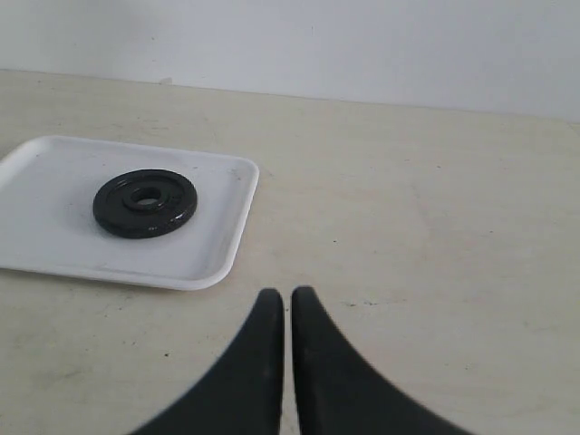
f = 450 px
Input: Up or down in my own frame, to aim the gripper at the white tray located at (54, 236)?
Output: Down
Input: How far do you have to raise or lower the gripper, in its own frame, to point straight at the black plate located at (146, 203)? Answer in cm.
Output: 7.9 centimeters down
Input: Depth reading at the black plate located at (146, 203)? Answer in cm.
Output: About 42.7 centimeters
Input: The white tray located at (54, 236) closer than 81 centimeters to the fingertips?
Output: Yep
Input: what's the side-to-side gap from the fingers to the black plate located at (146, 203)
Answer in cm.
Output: 13.4 centimeters left
